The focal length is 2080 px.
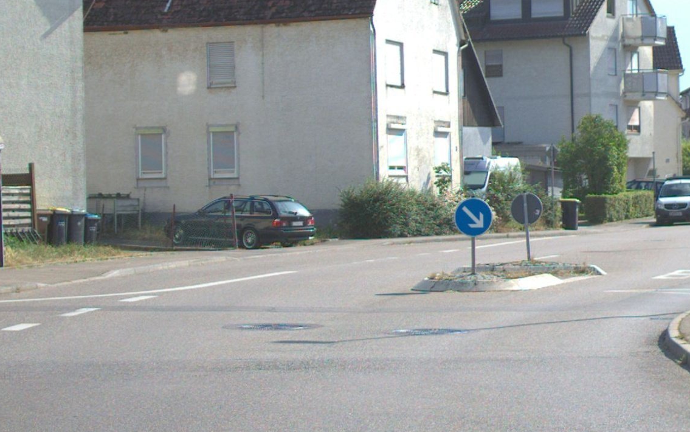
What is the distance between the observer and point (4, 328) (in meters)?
22.6

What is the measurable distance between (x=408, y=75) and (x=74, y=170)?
16.0 meters

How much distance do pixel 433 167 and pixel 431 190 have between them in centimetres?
526

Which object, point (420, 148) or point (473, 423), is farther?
point (420, 148)

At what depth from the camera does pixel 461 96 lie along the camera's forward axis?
230 feet

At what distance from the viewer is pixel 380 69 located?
63.0 meters

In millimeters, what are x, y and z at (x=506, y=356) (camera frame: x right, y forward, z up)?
(1404, 18118, -1219)

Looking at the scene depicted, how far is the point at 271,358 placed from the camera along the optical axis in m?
18.2

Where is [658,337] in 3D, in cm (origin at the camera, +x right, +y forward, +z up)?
(315, 2088, -121)

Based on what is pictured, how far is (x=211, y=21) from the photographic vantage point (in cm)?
6478

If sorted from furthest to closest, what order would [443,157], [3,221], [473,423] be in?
[443,157]
[3,221]
[473,423]

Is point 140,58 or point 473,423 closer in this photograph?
point 473,423

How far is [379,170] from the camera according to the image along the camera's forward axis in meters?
63.1

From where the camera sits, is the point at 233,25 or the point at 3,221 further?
the point at 233,25

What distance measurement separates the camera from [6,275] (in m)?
31.6

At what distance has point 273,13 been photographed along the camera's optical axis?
209ft

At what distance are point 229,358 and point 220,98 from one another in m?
46.7

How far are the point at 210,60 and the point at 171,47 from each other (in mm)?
1332

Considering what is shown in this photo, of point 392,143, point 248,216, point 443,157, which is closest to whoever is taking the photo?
point 248,216

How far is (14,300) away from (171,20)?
1500 inches

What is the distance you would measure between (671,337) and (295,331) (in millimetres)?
3955

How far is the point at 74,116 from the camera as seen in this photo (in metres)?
51.4

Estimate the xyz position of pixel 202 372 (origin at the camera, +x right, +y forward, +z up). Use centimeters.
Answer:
(-113, 1662, -123)
